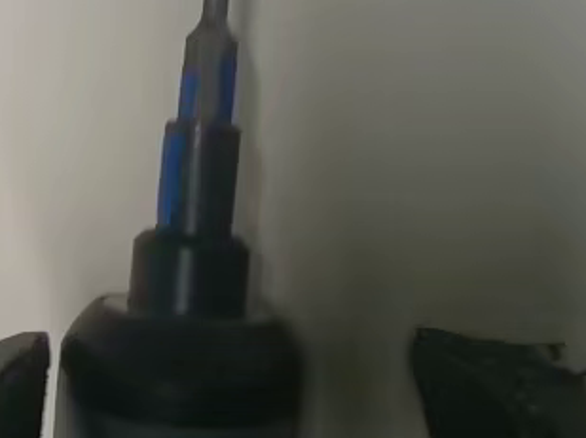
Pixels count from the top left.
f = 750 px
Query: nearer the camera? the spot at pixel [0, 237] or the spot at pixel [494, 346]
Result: spot at pixel [494, 346]
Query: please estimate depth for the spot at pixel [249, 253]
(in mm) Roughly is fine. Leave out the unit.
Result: 101
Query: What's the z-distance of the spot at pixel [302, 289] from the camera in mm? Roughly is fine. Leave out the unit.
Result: 102
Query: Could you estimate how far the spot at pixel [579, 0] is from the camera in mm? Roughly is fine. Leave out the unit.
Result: 96
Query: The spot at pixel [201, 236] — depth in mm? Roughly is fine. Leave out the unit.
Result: 101
